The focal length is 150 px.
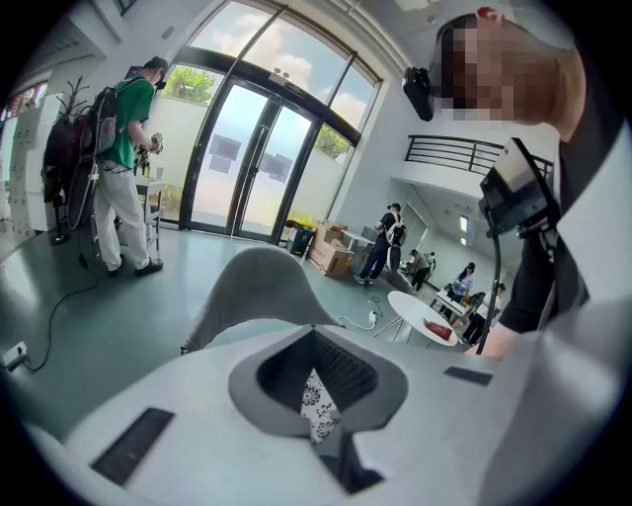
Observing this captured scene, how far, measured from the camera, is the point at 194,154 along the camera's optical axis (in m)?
1.480

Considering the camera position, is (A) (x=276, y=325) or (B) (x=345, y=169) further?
(B) (x=345, y=169)

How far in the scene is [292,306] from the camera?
0.544 metres

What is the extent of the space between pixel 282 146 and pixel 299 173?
1.681 feet

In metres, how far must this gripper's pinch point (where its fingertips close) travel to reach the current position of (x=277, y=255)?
0.418

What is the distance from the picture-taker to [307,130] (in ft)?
6.844

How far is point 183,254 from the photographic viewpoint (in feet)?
4.537

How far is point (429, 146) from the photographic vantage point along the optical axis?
248.3 cm

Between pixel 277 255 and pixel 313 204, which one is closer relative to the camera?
pixel 277 255

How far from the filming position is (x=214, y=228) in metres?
2.099

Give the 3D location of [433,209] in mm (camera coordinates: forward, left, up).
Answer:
(4223, -4088, 1499)

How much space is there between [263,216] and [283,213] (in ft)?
1.181

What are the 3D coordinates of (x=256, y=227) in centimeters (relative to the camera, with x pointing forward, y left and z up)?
(246.5, 99.6, 42.9)

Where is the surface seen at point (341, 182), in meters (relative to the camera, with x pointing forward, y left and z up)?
(2.782, -0.542, 1.400)

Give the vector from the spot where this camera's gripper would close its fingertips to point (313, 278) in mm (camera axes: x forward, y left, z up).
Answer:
(2017, 14, -316)

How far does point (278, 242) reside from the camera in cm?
270.6

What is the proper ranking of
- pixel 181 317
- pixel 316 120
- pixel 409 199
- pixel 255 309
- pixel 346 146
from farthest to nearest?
1. pixel 409 199
2. pixel 346 146
3. pixel 316 120
4. pixel 181 317
5. pixel 255 309

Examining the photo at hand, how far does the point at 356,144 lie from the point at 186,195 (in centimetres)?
310.0

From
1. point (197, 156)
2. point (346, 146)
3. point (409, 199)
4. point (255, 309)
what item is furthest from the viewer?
point (409, 199)

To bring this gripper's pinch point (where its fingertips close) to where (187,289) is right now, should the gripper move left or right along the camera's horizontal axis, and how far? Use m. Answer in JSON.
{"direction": "left", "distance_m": 1.092}

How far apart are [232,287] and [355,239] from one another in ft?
7.923

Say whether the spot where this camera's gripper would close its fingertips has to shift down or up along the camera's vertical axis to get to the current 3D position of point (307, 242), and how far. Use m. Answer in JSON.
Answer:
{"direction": "up", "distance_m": 0.233}

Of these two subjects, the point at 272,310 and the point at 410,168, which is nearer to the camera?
the point at 272,310

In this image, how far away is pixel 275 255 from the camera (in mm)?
500

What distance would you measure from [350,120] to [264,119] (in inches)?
65.49

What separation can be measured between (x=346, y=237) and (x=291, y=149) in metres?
1.777

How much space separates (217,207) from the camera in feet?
6.591
